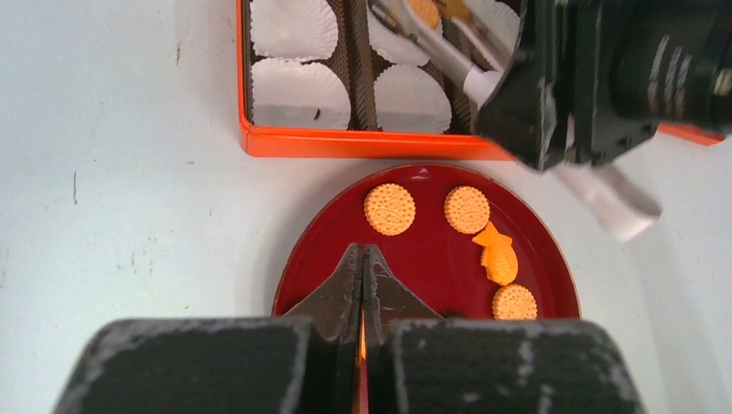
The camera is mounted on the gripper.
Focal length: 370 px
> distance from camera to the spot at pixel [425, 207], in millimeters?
361
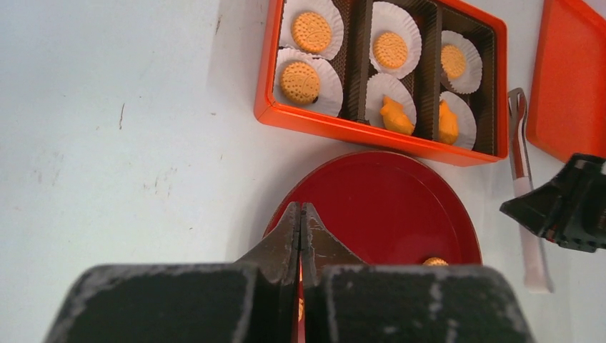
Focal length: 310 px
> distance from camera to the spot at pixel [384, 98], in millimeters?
389
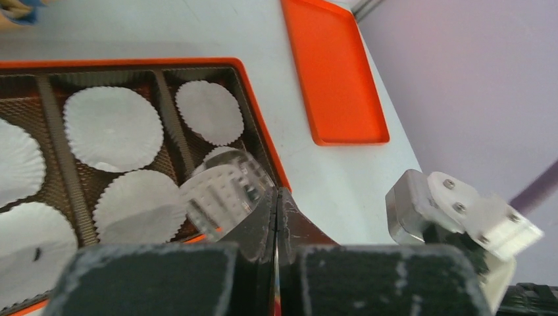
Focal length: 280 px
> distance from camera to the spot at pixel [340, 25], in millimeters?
626
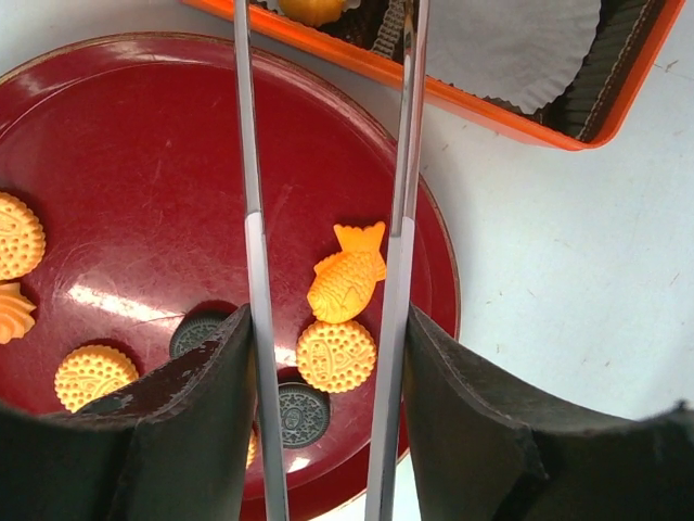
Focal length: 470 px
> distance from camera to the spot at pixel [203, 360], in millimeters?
96
